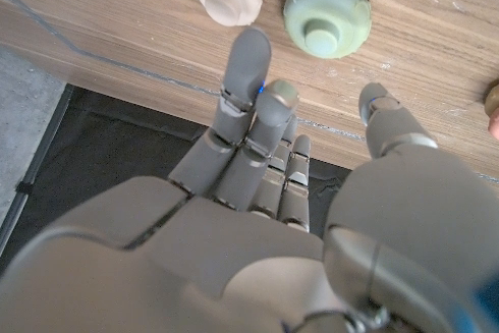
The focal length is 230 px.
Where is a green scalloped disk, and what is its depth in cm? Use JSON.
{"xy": [327, 14], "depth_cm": 15.1}
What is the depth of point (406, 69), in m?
0.21
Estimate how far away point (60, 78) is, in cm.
56.1
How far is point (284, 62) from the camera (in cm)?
24.9
